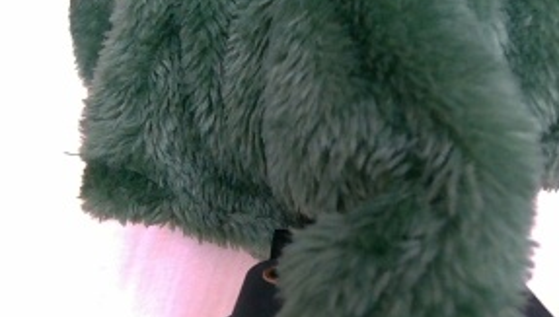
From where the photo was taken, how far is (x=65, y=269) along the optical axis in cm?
18.9

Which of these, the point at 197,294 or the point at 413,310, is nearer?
the point at 413,310

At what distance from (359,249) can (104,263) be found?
15.6cm

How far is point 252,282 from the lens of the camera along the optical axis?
0.265 ft

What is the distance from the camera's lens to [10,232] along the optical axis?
0.197 meters

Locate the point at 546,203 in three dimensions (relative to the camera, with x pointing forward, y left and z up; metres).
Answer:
(0.182, -0.123, -0.020)

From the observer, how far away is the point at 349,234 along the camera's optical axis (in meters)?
0.066

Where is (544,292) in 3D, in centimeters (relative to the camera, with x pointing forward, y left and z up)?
(17.0, -11.5, -5.8)

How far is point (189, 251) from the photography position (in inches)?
7.39

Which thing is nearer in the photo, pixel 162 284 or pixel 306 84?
pixel 306 84

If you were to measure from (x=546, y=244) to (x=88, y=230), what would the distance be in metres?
0.204

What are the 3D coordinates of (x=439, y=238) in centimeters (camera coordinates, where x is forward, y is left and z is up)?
(6.0, -2.4, -1.2)

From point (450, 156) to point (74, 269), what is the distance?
0.177m

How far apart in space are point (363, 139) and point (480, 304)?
0.102 feet

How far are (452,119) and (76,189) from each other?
18.3cm

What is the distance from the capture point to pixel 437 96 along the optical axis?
6.3 cm

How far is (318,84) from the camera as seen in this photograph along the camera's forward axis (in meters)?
0.075

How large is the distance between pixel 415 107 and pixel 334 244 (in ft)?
0.083

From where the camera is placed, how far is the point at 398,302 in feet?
0.197

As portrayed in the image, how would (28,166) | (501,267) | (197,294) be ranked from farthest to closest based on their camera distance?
(28,166) > (197,294) > (501,267)

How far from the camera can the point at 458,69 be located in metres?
0.064

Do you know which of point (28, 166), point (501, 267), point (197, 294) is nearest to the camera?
point (501, 267)

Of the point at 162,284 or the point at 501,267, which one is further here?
the point at 162,284
